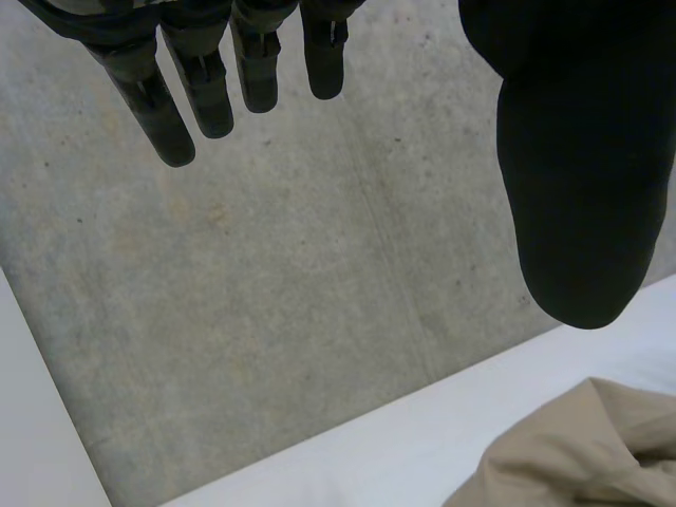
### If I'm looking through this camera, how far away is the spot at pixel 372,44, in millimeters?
Roughly 696 mm from the viewpoint.

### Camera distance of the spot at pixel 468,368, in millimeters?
Its depth is about 759 mm.

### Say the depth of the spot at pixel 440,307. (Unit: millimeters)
748 mm or so.

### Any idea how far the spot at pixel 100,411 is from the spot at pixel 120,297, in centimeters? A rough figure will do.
About 19 cm apart.

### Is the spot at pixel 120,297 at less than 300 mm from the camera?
no

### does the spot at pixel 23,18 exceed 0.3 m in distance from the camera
yes

